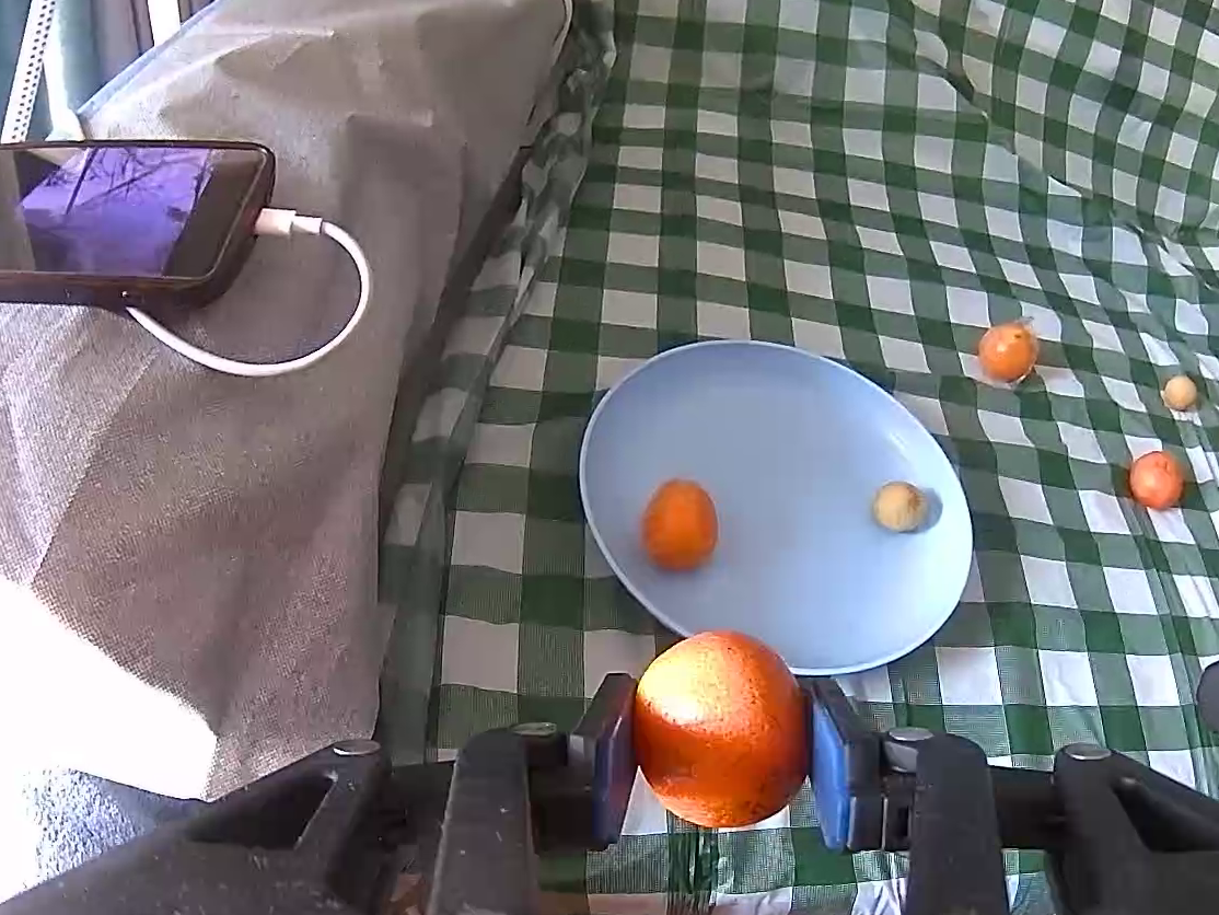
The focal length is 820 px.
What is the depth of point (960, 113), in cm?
59.7
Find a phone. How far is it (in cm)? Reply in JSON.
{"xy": [114, 220], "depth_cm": 19.6}
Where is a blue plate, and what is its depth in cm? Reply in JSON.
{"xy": [789, 437], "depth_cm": 42.6}
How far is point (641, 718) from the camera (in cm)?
13.0
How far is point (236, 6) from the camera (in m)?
0.303
